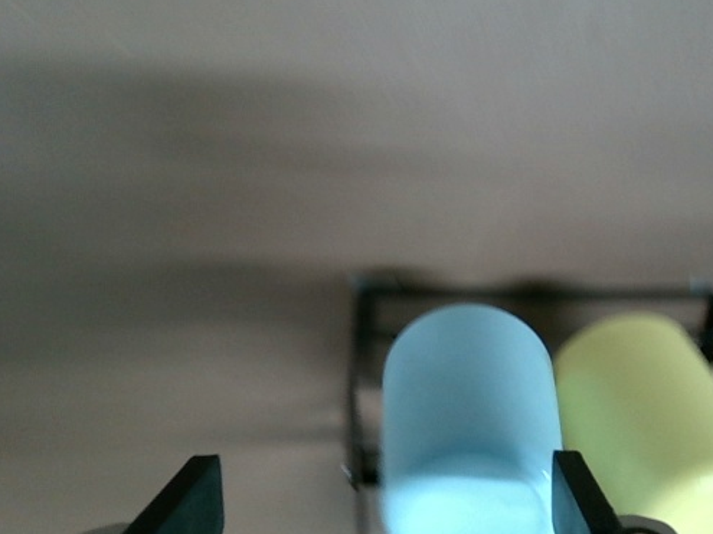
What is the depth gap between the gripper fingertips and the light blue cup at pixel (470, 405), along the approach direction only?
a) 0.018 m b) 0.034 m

a)

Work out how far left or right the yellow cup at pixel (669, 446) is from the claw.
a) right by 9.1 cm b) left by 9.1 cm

a)

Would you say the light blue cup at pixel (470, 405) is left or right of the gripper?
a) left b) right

b)

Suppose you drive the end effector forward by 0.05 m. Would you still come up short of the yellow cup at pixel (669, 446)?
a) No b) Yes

a)

